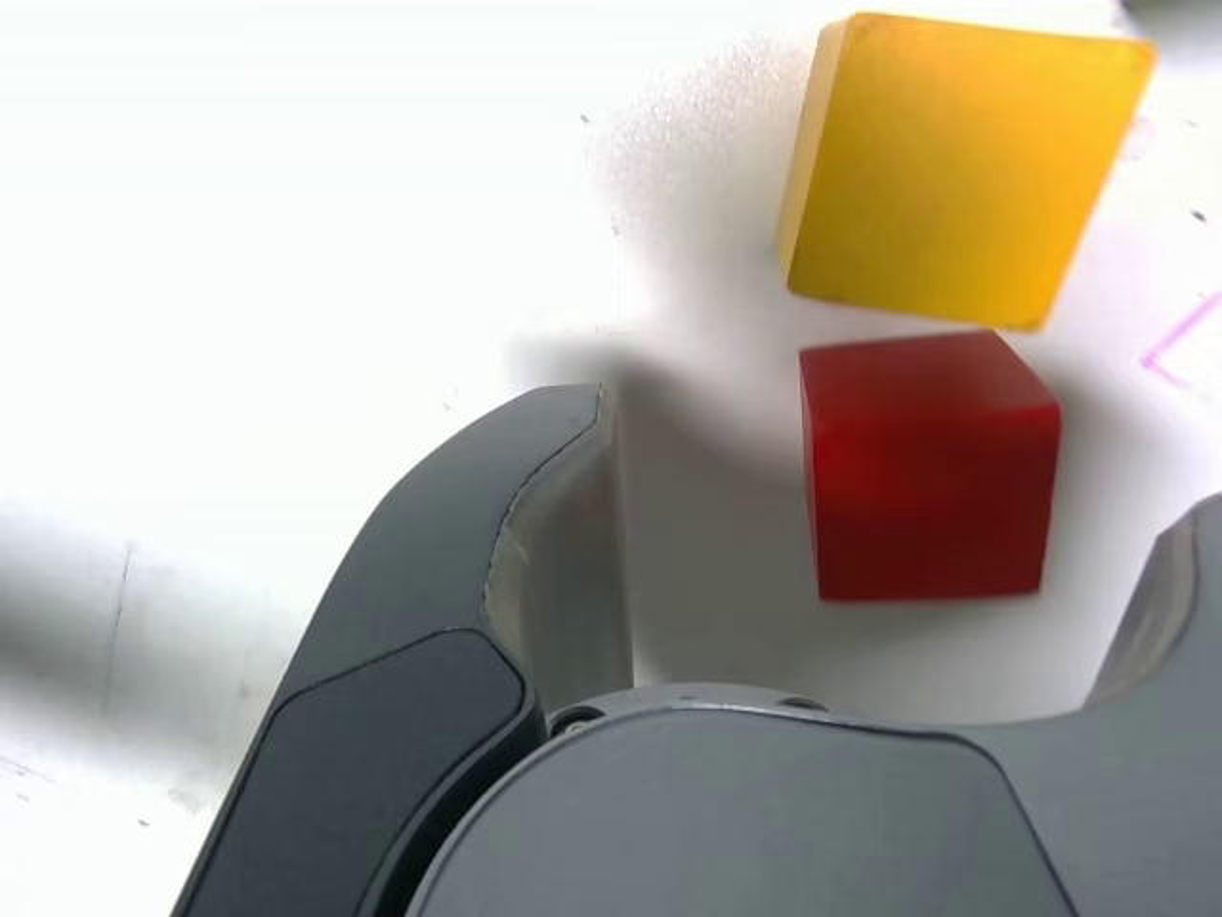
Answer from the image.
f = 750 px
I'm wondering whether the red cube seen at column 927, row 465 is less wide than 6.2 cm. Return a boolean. true
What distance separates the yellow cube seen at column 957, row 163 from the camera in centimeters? 10.5 cm
